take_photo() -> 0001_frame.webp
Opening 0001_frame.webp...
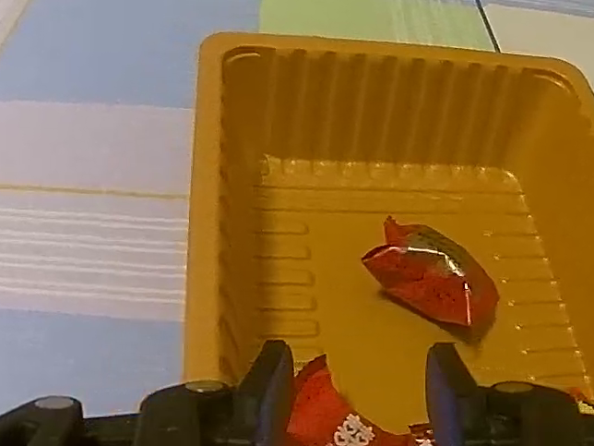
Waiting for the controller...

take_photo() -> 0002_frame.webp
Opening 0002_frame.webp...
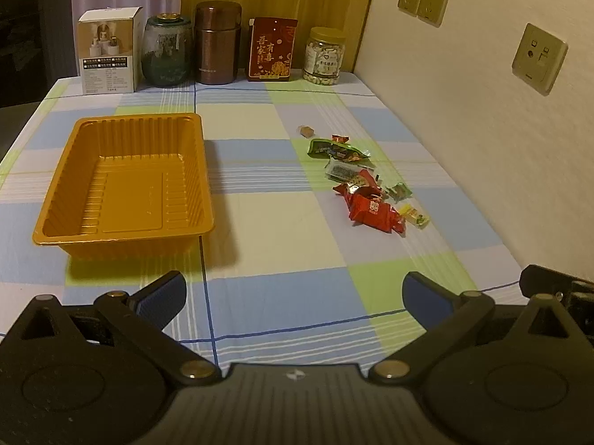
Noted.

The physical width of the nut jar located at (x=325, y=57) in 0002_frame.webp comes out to 10.0 cm.
